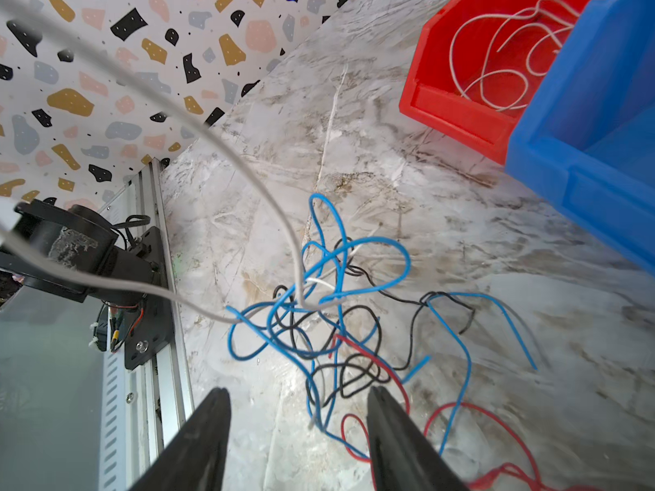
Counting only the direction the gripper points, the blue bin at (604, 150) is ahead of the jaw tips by 14.7 centimeters.
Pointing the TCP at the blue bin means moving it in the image up.
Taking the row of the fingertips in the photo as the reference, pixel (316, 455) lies below it.
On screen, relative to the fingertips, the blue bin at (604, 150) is higher.
